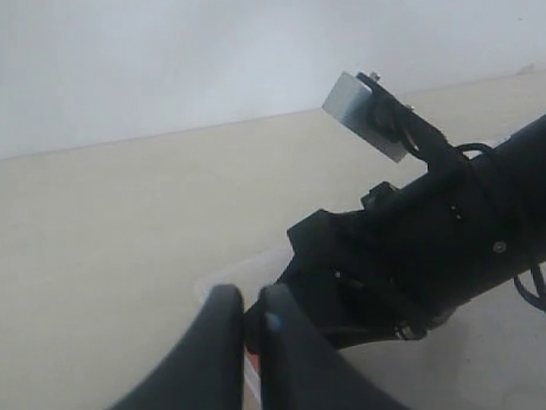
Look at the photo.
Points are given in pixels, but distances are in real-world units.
- straight-line distance pixel x=197, y=183 to pixel x=486, y=230: 36.7 centimeters
- pixel x=141, y=401 camera depth: 7.3 centimeters
- pixel x=367, y=318 camera range: 27.7 centimeters
